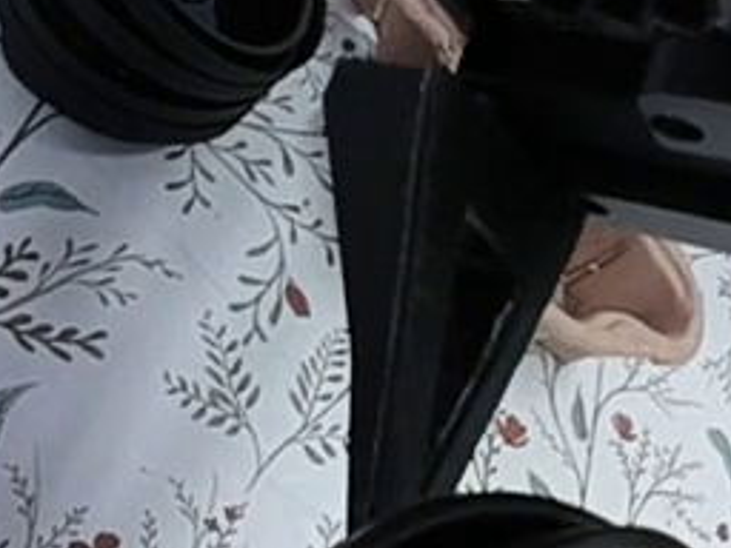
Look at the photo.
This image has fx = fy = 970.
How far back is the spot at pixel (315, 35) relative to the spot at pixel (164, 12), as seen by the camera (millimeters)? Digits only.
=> 51
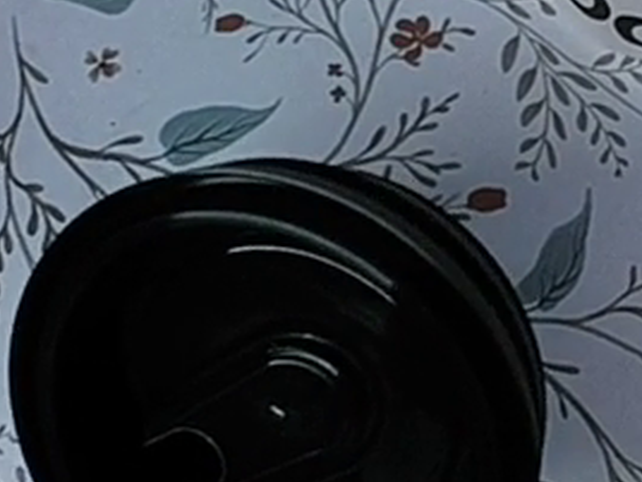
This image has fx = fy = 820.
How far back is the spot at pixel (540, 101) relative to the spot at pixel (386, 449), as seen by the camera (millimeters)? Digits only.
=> 72
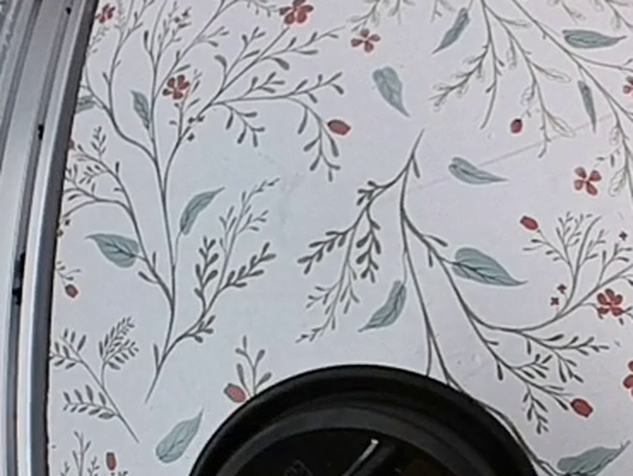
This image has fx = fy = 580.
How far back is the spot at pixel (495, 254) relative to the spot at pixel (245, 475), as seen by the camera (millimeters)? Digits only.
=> 127
